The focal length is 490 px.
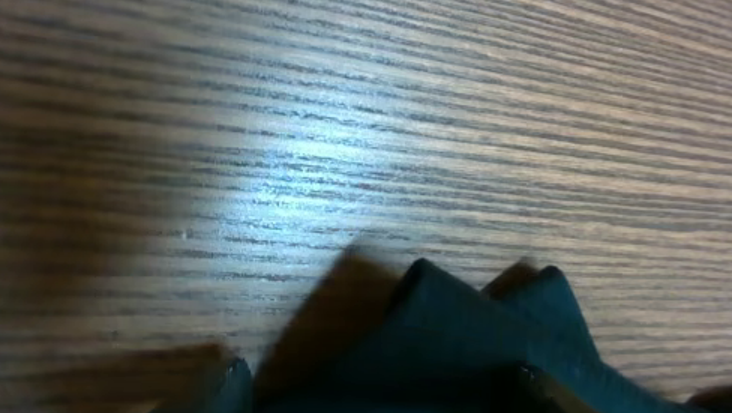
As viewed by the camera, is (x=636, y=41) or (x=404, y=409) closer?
(x=404, y=409)

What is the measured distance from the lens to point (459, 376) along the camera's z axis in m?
0.108

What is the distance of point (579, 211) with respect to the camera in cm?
13.2

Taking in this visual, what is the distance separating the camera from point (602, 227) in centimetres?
13.5

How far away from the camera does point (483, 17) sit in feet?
0.381

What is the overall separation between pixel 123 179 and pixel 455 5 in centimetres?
8.1

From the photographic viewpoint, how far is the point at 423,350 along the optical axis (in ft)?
0.344

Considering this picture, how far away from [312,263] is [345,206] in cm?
1.4

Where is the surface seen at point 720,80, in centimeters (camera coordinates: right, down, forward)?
(11.0, -3.9, 14.6)

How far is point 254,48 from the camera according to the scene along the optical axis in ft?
0.326

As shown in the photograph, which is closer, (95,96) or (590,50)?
(95,96)

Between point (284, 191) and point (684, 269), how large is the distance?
12.7 cm

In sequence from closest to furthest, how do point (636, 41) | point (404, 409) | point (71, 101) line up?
point (71, 101) < point (404, 409) < point (636, 41)

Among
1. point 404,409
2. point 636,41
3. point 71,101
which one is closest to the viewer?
point 71,101

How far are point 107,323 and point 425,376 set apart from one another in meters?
0.066

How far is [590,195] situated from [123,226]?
115 millimetres

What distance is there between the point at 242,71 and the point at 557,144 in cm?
8.1

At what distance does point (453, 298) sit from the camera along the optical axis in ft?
0.347

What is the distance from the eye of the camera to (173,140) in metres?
0.096

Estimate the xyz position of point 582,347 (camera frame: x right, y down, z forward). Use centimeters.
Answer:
(5.8, 3.8, 12.8)

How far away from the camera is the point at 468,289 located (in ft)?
0.360

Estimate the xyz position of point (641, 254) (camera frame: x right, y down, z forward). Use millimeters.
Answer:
(82, 14, 141)

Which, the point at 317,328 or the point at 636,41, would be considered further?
the point at 636,41
